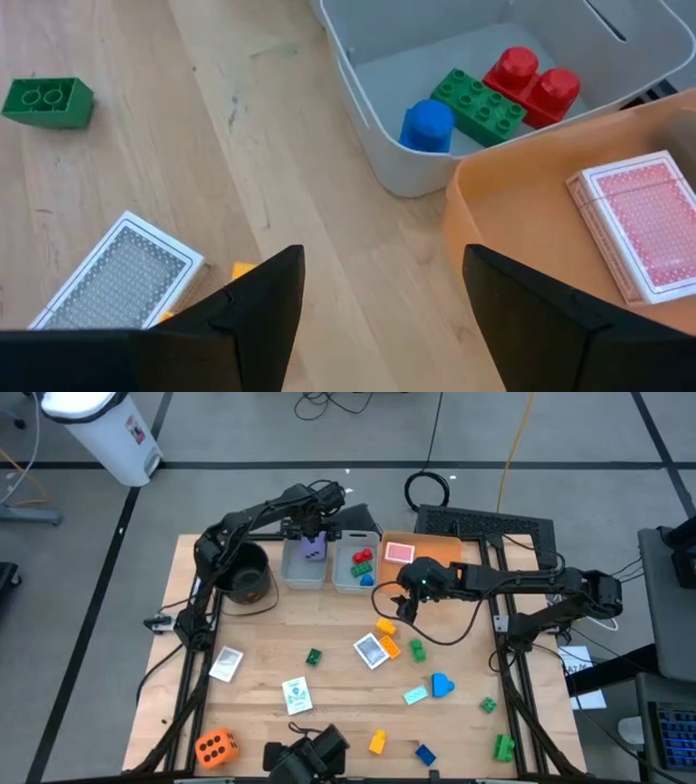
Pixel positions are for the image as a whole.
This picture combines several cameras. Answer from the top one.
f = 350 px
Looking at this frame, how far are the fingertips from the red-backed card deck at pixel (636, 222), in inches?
8.1in
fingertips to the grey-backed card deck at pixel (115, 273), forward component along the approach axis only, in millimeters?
89mm
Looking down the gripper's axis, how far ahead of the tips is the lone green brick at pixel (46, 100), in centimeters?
17.3cm
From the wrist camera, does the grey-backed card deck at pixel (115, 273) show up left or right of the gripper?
Left
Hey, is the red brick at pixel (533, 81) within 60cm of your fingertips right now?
Yes
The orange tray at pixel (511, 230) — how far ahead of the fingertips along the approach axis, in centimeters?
12.0cm
